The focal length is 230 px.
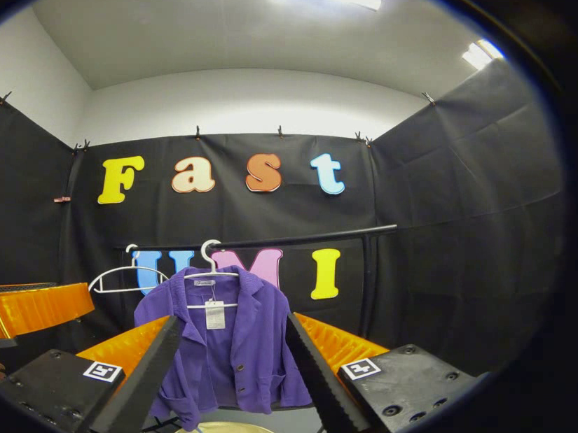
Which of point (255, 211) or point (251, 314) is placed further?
point (255, 211)

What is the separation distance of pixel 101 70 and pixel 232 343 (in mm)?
2664

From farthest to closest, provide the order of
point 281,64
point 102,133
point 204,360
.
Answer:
1. point 281,64
2. point 102,133
3. point 204,360

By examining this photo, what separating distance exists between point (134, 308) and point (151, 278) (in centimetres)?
20.8

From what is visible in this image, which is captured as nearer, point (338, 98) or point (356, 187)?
point (356, 187)

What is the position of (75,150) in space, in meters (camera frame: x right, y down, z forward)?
(-1.272, -0.487, 0.834)

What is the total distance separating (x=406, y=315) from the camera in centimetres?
93.8

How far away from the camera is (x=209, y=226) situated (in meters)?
1.022

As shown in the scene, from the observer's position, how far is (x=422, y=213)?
1009 millimetres

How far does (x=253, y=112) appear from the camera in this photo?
1645mm

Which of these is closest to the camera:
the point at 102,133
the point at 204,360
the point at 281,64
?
the point at 204,360

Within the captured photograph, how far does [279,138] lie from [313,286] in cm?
94.8

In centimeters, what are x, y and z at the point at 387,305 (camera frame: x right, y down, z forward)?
(56.4, 52.8, 104.4)

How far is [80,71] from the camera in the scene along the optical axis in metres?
0.950

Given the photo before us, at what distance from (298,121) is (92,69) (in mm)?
2138

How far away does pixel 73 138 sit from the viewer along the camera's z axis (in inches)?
43.56

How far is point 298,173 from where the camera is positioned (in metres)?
1.217

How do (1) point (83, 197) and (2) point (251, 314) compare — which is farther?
(1) point (83, 197)

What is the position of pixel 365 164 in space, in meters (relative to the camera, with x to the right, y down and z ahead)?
(0.512, -0.374, 1.363)

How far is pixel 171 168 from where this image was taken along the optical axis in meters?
1.029

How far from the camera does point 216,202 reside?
105.8cm

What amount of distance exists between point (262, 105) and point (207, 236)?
4.535 feet

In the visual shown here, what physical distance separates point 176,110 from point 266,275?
1.625 m
